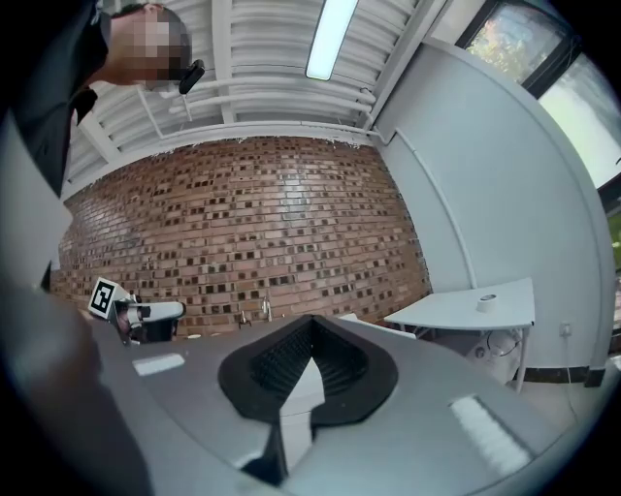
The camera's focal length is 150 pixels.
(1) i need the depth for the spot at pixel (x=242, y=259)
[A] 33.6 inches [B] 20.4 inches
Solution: A
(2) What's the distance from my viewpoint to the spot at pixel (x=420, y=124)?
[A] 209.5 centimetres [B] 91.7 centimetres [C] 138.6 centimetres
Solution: B
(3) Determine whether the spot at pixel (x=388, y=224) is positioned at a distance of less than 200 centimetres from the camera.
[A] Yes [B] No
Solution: A
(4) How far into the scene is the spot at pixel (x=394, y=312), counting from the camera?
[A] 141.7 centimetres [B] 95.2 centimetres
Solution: B
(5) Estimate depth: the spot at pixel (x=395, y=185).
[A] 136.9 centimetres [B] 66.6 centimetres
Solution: A
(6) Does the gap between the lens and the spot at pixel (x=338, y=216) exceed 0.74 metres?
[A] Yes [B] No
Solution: A
